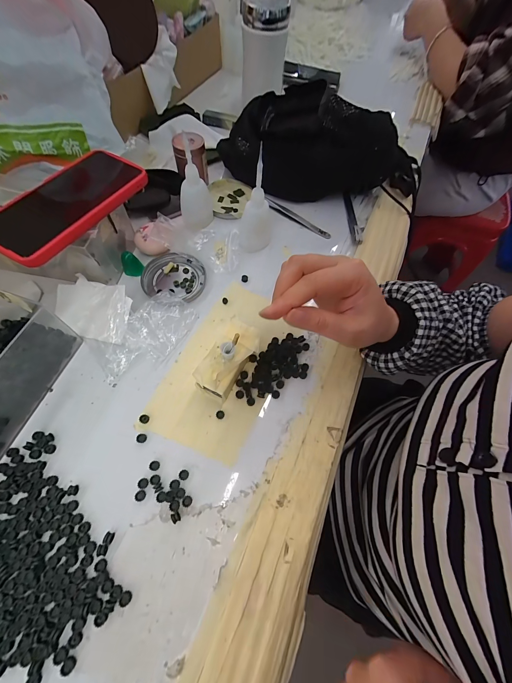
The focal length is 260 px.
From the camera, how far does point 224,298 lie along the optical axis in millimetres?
323

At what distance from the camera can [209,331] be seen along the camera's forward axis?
30.9 cm

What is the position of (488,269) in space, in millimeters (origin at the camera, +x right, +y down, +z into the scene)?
(1329, -413, 1476)

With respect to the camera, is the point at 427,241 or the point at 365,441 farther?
the point at 427,241

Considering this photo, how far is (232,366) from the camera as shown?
0.833 feet

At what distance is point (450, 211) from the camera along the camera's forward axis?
2.790ft

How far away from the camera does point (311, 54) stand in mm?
639

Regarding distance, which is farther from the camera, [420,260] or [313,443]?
[420,260]

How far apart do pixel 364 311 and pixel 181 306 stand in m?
0.205

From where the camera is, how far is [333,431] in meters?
0.267

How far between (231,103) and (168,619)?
0.814m

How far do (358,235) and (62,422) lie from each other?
0.431 m

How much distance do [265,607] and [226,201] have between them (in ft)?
1.566

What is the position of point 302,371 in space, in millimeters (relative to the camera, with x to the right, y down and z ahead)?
(53, 34, 291)

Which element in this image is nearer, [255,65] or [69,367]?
[69,367]

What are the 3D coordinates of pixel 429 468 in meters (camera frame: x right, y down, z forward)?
(0.142, 0.104, 0.212)

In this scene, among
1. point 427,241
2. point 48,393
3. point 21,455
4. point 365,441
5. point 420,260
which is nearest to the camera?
point 21,455

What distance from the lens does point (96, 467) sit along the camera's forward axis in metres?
0.242

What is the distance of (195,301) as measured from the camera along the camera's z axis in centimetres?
32.0

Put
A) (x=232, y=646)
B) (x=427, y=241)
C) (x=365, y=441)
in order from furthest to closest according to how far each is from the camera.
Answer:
(x=427, y=241) > (x=365, y=441) > (x=232, y=646)

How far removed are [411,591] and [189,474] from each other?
0.192m

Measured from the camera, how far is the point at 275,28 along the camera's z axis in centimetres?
40.5

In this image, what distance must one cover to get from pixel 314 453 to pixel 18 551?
0.263m
